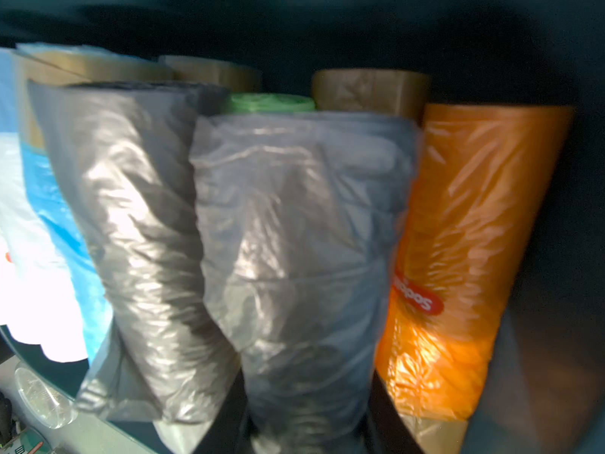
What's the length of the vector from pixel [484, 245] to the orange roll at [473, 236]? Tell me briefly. Somewhere around 5 millimeters.
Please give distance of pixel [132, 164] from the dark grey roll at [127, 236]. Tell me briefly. Looks like 18 millimeters.
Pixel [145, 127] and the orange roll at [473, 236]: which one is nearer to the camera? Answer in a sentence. Pixel [145, 127] is the nearer one.
